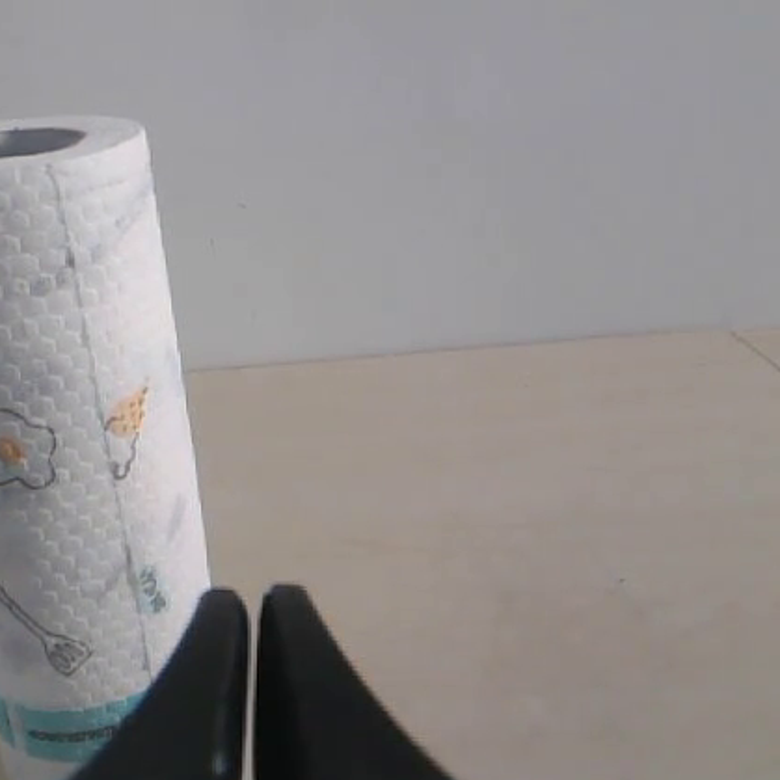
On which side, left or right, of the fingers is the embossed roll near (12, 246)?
left

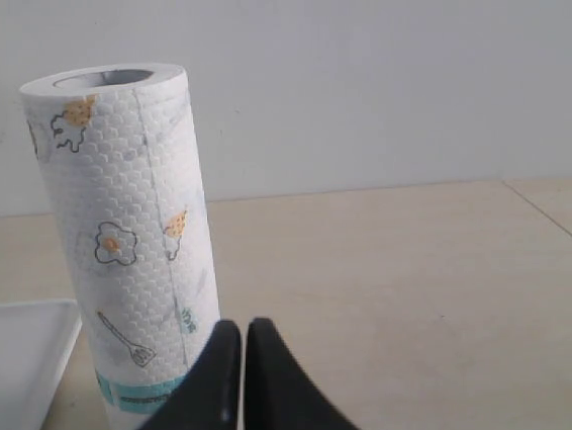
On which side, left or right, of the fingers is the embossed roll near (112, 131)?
left

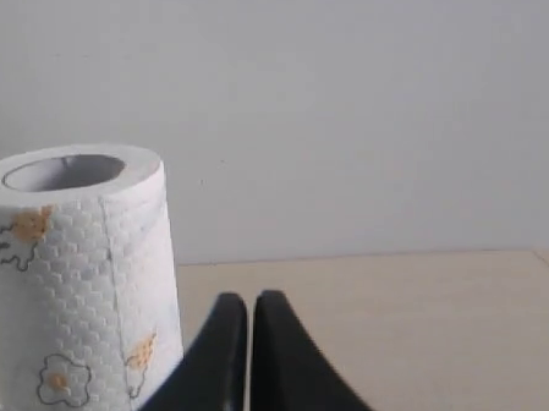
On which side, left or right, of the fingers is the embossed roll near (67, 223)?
left

